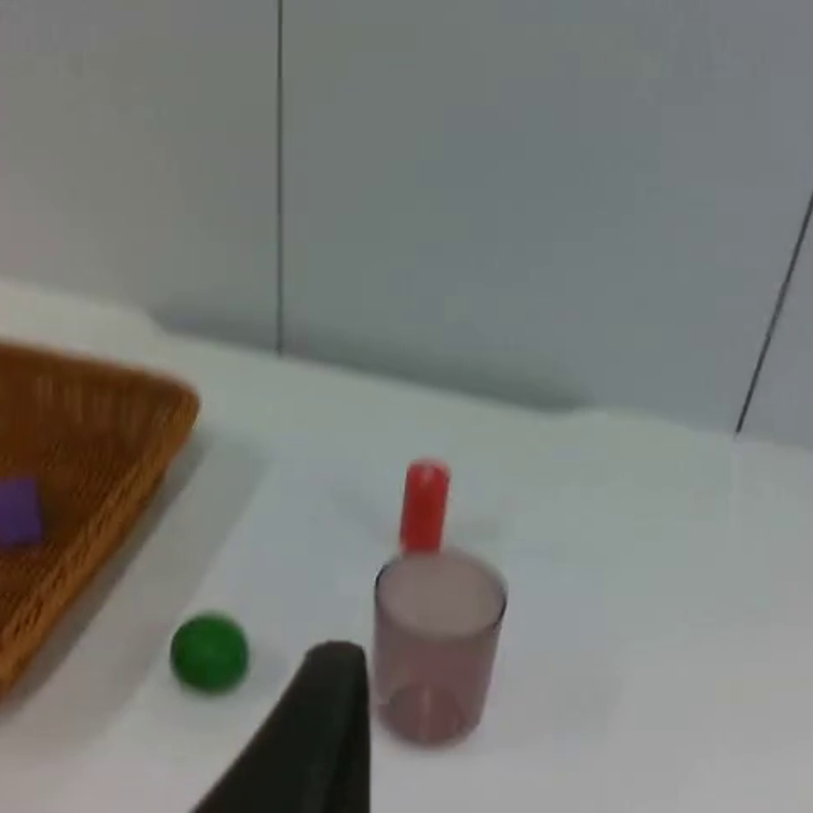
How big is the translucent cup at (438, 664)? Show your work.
True size ≈ 10.5 cm
Edge pixels: (436, 744), (441, 552)
Size in pixels = √((441 - 436)² + (744 - 552)²) = 192 px
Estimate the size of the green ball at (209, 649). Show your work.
True size ≈ 4.3 cm
Edge pixels: (209, 614), (209, 693)
Size in pixels = 693 - 614 = 79 px
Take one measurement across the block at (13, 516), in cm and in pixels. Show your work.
True size ≈ 4.6 cm
Edge pixels: (9, 478), (17, 547)
Size in pixels = √((17 - 9)² + (547 - 478)²) = 69 px
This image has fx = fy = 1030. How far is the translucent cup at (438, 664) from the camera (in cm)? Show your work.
Distance from the camera = focal length × true size / size in pixels = 1030 × 10.5 / 192 = 56.3 cm
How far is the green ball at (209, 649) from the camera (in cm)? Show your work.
Distance from the camera = focal length × true size / size in pixels = 1030 × 4.3 / 79 = 56.1 cm
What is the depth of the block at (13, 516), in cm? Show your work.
Distance from the camera = focal length × true size / size in pixels = 1030 × 4.6 / 69 = 68.7 cm
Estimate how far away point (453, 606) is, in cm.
56.9
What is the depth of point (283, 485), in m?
0.755
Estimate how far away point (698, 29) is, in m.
0.695
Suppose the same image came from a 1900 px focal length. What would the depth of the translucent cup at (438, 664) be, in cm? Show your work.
Distance from the camera = focal length × true size / size in pixels = 1900 × 10.5 / 192 = 103.9 cm
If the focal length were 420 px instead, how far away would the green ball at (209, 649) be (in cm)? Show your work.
Distance from the camera = focal length × true size / size in pixels = 420 × 4.3 / 79 = 22.9 cm
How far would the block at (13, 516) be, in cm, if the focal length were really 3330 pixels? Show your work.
Distance from the camera = focal length × true size / size in pixels = 3330 × 4.6 / 69 = 222.0 cm
